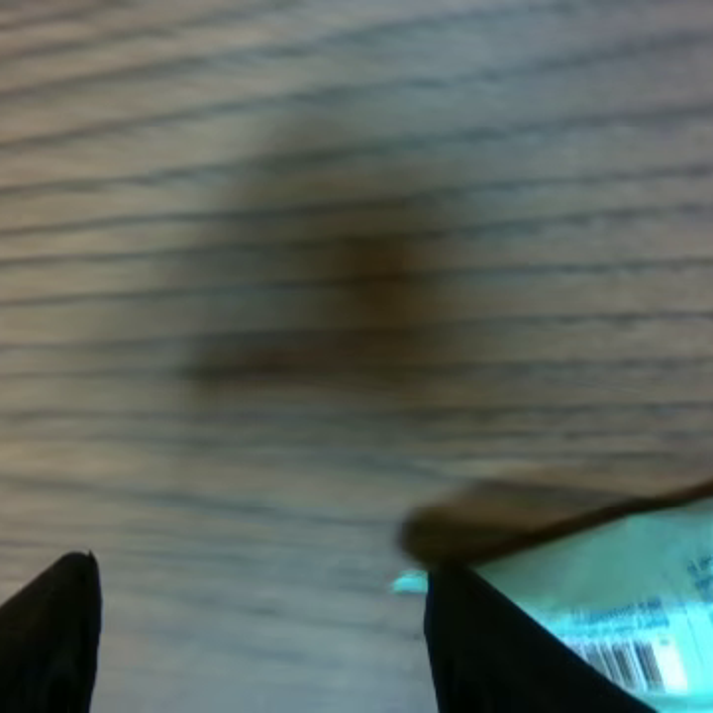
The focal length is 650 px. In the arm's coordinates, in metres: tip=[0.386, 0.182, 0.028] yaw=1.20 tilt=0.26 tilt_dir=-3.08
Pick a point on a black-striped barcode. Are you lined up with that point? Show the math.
Black-striped barcode: pixel (624, 660)
Spot straight below the gripper: (288, 495)
Offset right in the image ≈ 0.065 m
Offset up in the image ≈ -0.027 m
Image right, in the arm's axes = (cos(yaw), sin(yaw)) = (cos(1.20), sin(1.20)) = (0.362, 0.932)
Image up, in the arm's axes = (-sin(yaw), cos(yaw)) = (-0.932, 0.362)
Move = offset right × image right + offset up × image up = 0.065 × (0.362, 0.932) + (-0.027) × (-0.932, 0.362) = (0.049, 0.051) m
Goal = tip + move = (0.386, 0.182) + (0.049, 0.051) = (0.435, 0.233) m
Length of the move = √(0.049² + 0.051²) = 0.071 m
Lined up (within 0.02 m)? 0.071 ≥ 0.02, so no
